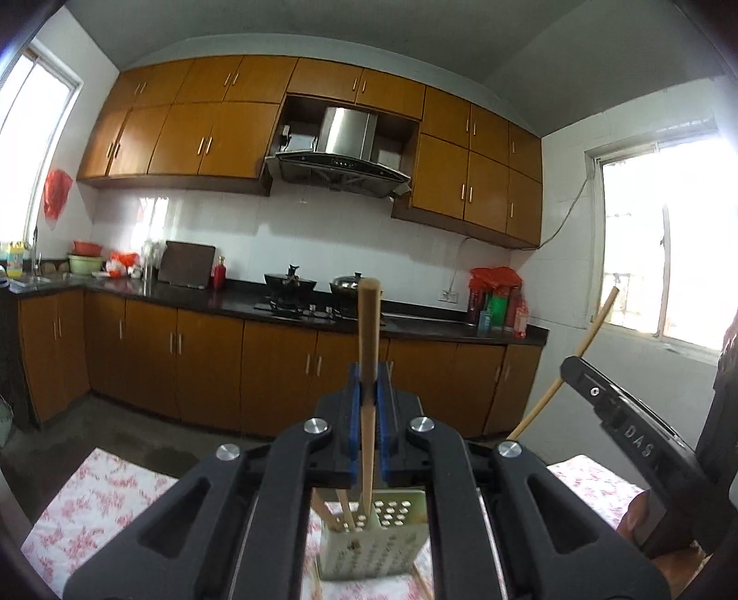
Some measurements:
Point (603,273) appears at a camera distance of 4.7 ft.
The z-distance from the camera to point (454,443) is 0.2 ft.
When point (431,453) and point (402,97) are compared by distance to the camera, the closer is point (431,453).
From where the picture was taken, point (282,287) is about 5.0 ft away.
